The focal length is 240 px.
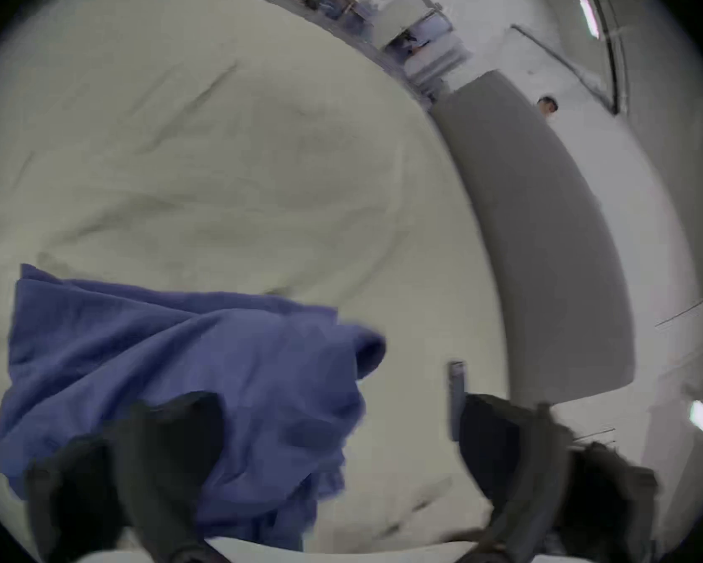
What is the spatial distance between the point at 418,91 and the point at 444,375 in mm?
7251

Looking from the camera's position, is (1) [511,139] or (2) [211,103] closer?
(2) [211,103]

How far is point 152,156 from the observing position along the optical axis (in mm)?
150

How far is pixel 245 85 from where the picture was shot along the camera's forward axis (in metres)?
0.25

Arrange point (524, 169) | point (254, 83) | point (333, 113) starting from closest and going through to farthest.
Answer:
point (254, 83), point (333, 113), point (524, 169)

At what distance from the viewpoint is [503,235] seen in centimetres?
76.0

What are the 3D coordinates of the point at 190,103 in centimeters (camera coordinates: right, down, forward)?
(-18.7, -21.0, 18.5)

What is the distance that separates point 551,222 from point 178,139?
98.9 centimetres

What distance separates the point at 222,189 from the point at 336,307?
17.5cm

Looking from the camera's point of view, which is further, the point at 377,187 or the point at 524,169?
the point at 524,169

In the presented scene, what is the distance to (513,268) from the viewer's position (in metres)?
0.73

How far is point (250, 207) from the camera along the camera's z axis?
219 millimetres

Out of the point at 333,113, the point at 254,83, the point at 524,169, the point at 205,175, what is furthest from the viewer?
the point at 524,169

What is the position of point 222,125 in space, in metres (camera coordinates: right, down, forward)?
(-0.148, -0.184, 0.213)

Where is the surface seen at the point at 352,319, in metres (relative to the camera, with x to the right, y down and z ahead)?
(0.001, 0.045, 0.281)

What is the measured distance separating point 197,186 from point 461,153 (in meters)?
1.09

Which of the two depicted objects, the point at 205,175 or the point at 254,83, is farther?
the point at 254,83

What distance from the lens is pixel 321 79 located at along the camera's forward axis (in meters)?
0.41

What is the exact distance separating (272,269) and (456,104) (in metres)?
1.29

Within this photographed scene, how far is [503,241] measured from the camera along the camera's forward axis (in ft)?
2.49

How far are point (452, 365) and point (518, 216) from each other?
643 millimetres

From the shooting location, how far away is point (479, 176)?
83.9 centimetres

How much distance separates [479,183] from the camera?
837 mm
